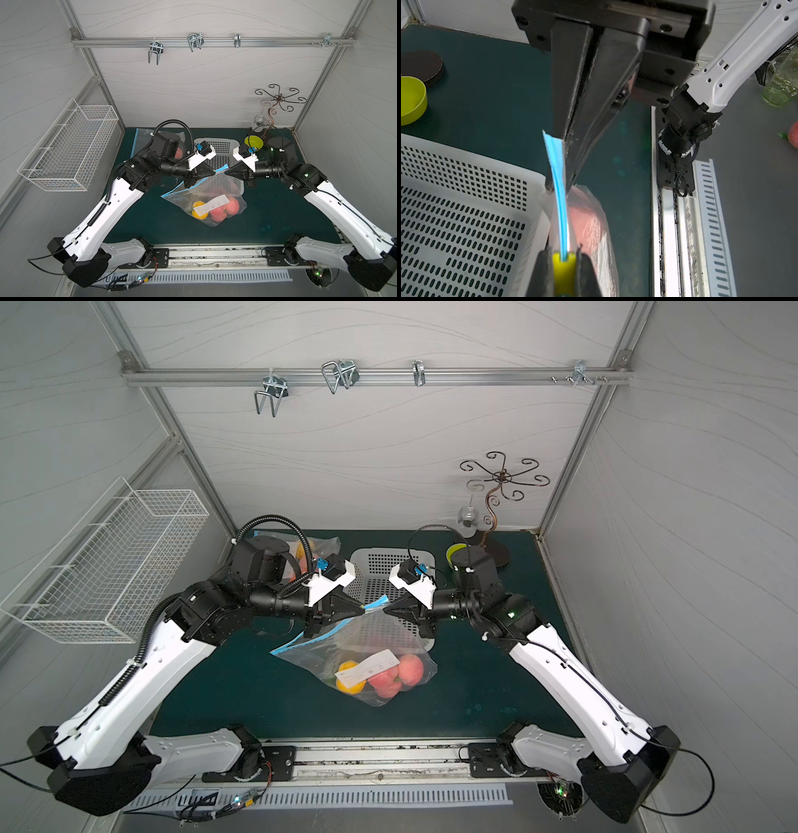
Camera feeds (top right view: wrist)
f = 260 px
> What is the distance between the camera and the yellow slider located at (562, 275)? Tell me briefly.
The yellow slider located at (562, 275) has a depth from the camera of 8.5 centimetres.
